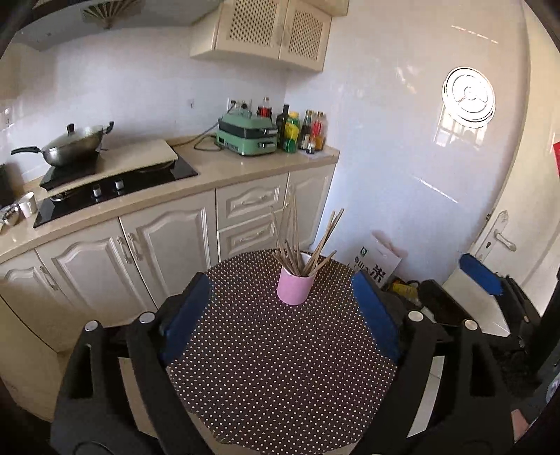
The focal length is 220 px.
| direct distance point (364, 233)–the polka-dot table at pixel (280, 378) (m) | 1.110 |
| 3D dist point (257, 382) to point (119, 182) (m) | 0.765 |
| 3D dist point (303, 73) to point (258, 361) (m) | 1.570 |
